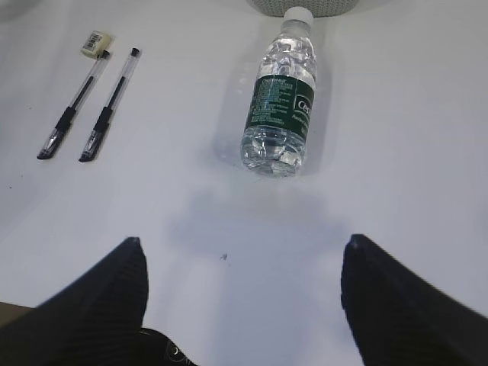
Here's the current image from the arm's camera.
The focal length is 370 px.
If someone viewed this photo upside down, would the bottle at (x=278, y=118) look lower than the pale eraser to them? No
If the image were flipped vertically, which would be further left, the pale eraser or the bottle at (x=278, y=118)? The pale eraser
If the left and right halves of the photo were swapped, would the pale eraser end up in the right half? Yes
